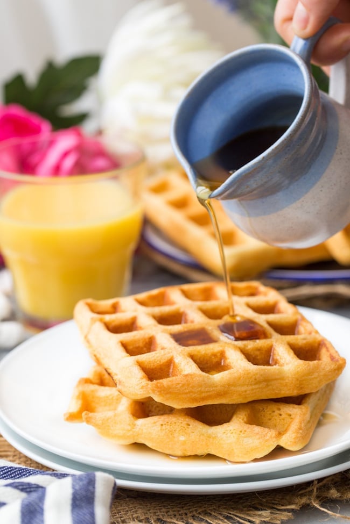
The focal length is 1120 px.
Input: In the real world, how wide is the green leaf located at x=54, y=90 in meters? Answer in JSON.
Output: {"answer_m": 0.052}
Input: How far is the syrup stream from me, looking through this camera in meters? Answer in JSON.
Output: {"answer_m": 0.522}
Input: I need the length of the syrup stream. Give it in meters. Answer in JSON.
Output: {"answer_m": 0.062}
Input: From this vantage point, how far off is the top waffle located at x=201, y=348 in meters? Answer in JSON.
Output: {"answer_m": 0.501}
